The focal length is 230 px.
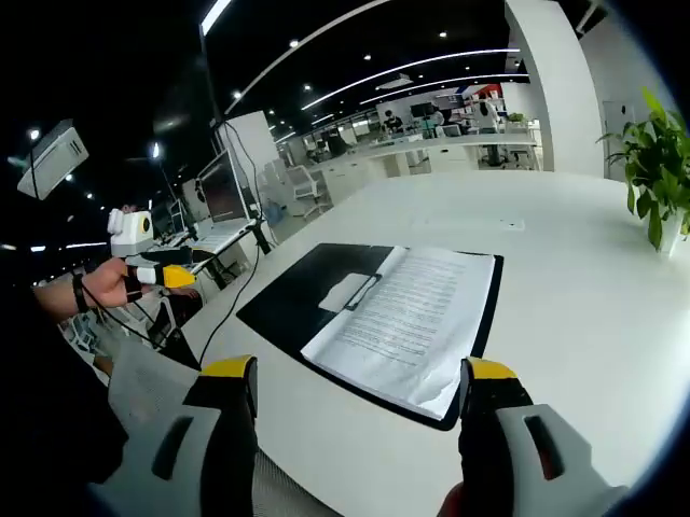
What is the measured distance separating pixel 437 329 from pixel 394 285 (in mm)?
122

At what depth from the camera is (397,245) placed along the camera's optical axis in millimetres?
521

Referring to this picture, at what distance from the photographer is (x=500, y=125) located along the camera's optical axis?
3161 mm

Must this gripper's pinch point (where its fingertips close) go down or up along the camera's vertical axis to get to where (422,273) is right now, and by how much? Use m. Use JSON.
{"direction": "up", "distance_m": 0.045}

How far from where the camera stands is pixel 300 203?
3577mm

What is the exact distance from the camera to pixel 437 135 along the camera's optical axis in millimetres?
2896

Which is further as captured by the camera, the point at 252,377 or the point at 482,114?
the point at 482,114

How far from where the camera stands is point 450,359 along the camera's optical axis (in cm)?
22.5

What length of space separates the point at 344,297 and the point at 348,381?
17.6 cm

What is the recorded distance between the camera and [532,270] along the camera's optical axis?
300 mm

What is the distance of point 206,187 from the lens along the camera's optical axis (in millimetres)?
717

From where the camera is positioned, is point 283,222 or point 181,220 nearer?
point 181,220

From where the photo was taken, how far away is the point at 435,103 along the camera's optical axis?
12.661 feet

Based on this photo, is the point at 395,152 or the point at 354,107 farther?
the point at 354,107

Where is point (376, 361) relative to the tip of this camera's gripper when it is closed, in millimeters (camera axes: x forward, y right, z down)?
(136, 25, 59)

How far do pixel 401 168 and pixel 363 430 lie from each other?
339.8cm

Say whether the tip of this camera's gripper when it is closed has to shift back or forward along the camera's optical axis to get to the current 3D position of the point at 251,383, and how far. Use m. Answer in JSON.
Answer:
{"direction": "back", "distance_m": 0.040}

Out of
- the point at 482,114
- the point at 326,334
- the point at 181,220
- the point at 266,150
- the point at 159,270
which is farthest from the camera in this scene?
the point at 266,150

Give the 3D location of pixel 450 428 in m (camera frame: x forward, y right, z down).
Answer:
(0.168, 0.097, 0.165)

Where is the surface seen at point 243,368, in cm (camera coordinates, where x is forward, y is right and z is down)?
(8.8, -5.1, 4.9)

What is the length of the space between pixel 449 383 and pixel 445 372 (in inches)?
0.58

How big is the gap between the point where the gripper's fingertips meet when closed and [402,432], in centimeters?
13.4

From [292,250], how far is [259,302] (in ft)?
0.805

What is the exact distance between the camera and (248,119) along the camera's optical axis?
12.200ft

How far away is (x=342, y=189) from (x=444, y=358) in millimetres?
2893

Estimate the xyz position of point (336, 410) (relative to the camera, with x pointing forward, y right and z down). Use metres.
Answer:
(0.227, -0.020, 0.174)

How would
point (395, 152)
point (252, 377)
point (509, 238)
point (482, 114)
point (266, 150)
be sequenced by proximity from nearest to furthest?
point (252, 377)
point (509, 238)
point (395, 152)
point (482, 114)
point (266, 150)
